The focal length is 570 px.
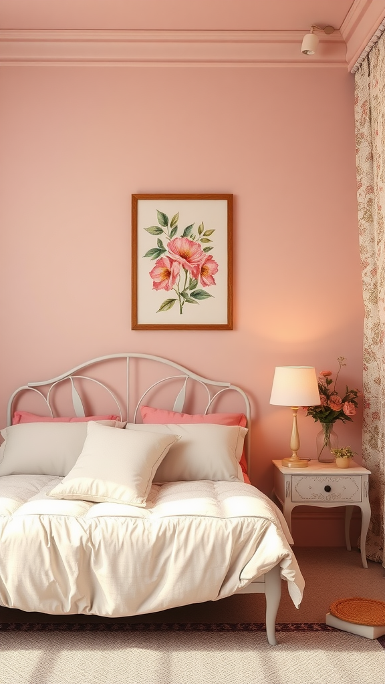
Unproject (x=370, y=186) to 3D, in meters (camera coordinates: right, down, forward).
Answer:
(1.10, -0.96, 3.54)

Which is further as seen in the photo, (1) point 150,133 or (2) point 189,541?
(1) point 150,133

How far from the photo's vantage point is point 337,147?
145 inches

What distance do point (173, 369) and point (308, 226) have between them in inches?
49.4

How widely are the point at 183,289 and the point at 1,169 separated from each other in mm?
1377

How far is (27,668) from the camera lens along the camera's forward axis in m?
2.14

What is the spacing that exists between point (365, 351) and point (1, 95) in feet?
9.20

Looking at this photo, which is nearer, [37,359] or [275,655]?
[275,655]

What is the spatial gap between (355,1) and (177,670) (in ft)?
11.3

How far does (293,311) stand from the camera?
3664 mm

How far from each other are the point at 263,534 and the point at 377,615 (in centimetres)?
64

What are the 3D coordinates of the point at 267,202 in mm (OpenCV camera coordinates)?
(475, -892, 3662)

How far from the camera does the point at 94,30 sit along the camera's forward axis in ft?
11.6

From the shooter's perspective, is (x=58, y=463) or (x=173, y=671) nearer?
(x=173, y=671)

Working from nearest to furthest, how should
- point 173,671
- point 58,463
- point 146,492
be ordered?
point 173,671, point 146,492, point 58,463

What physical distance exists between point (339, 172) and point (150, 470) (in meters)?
2.26

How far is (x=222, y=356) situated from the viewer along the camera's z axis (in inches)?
143

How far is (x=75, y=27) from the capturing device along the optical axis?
3520 mm

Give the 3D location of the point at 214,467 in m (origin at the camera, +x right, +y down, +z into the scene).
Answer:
(0.11, 0.66, 3.03)

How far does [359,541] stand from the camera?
3.43m

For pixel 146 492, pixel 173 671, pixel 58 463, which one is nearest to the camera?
pixel 173 671

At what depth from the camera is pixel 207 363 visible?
364cm

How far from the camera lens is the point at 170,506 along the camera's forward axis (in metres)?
2.47
